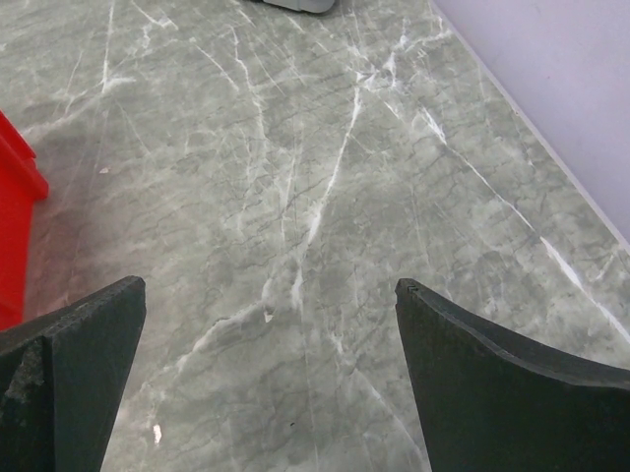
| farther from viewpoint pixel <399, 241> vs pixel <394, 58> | pixel <394, 58> |
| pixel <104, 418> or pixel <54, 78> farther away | pixel <54, 78> |
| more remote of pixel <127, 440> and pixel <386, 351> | pixel <386, 351> |
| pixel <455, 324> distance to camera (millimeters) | 101 |
